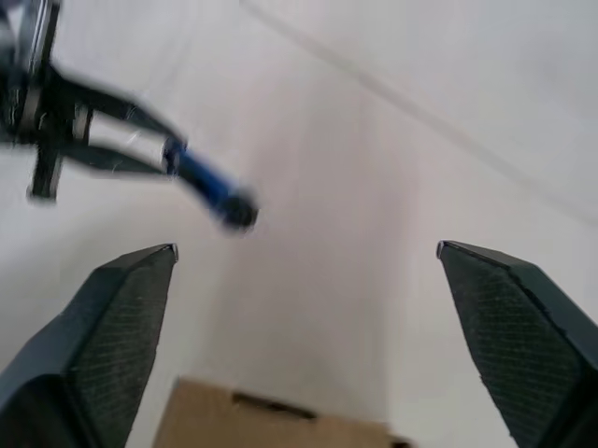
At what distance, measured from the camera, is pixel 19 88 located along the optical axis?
6.66 inches

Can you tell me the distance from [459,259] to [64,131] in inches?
7.61

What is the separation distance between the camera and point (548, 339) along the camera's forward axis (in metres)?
0.062

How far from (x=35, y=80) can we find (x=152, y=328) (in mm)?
154

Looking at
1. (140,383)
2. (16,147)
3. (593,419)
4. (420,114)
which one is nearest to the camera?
(593,419)

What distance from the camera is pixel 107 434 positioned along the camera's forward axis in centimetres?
6.5

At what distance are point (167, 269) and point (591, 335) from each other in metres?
0.092

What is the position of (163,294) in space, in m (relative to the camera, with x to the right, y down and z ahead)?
(-0.033, 0.019, 0.095)

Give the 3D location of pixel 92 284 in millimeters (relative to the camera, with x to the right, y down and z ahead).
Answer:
(-39, 12, 72)

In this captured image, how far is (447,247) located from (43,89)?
19.2cm

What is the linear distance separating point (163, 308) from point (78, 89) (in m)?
0.146

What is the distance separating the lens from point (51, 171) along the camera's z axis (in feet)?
0.649

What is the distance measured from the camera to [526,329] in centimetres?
6.7

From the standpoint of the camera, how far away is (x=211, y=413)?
13.2cm

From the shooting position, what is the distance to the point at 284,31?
1.202 feet

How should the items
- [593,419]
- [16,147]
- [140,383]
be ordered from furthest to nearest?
1. [16,147]
2. [140,383]
3. [593,419]

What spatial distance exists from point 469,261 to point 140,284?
0.246 ft

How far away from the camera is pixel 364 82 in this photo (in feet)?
1.040

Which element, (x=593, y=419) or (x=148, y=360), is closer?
(x=593, y=419)

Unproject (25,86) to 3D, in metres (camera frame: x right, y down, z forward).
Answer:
(-0.125, -0.064, 0.170)

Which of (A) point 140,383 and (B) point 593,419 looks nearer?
(B) point 593,419

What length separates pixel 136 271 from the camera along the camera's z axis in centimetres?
7.7
